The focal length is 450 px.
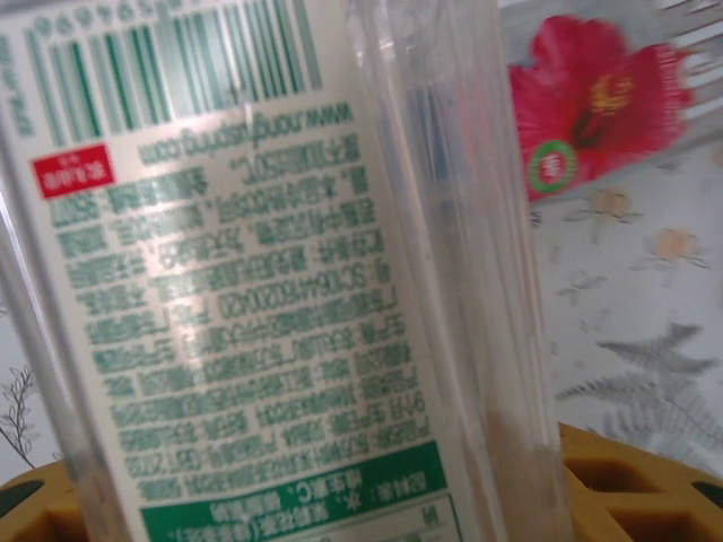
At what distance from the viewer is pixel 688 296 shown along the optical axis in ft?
0.613

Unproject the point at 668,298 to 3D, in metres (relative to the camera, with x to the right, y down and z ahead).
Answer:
(0.128, 0.012, 0.185)

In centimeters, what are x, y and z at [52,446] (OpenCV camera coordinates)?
(-10.7, 6.1, 15.2)

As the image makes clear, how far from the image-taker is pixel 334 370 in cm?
5.4

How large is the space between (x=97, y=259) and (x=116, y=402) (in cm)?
1.7

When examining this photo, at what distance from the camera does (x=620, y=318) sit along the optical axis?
18.3 centimetres

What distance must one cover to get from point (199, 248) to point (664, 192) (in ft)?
0.627

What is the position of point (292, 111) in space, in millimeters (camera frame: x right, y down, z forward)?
(-8, -18, 51)

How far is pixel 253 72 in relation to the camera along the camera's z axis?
50 mm

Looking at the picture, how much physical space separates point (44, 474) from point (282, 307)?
0.048 m

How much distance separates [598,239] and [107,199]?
17.5 cm

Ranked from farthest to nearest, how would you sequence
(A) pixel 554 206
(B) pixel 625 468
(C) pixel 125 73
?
1. (A) pixel 554 206
2. (B) pixel 625 468
3. (C) pixel 125 73

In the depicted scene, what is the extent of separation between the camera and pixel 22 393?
5.82 inches

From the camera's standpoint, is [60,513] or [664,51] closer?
[60,513]

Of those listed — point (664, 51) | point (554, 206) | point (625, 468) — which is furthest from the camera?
point (554, 206)

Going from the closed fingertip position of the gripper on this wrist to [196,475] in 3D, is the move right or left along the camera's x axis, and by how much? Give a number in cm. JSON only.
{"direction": "left", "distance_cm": 2.0}

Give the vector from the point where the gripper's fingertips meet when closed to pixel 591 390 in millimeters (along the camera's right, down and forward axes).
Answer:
(96, 16, 92)

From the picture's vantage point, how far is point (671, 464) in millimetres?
67

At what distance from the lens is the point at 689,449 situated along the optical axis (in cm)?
20.0

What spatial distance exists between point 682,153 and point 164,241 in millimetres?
200

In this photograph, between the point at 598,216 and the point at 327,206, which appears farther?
the point at 598,216

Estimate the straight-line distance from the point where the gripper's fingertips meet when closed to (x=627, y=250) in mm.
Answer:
143

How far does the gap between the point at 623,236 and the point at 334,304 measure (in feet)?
0.541

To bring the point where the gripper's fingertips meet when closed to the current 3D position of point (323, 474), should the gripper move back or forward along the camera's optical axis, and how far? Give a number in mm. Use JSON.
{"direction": "back", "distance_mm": 40}

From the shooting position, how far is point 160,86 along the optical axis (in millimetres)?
48

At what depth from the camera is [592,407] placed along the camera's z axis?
0.187 m

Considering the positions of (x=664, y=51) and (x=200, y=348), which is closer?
(x=200, y=348)
